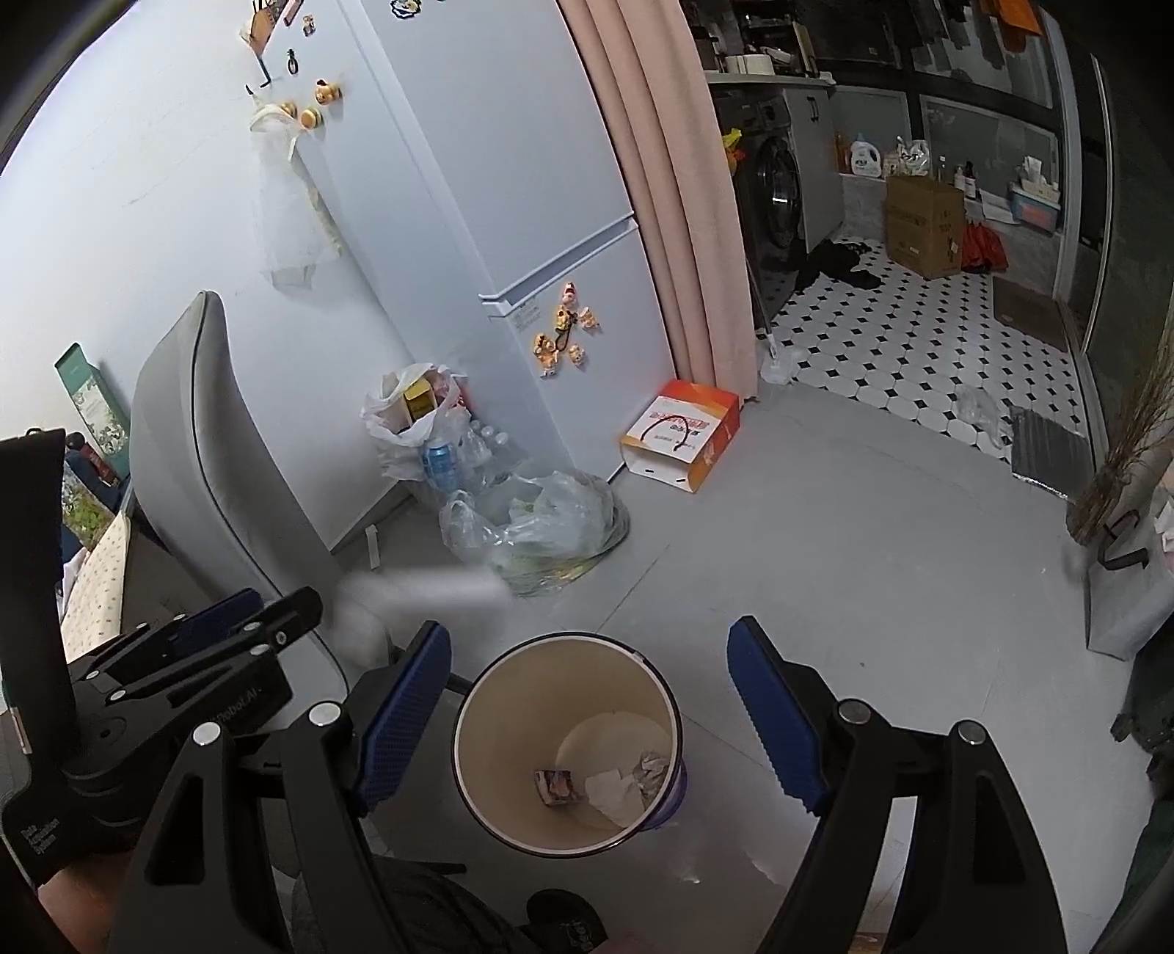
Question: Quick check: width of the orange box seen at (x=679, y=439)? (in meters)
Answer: That'd be about 0.220m.

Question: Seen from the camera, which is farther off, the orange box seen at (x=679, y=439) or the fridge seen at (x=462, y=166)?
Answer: The orange box sits farther back.

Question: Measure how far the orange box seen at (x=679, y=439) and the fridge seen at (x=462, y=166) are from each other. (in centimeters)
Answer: approx 75.1cm

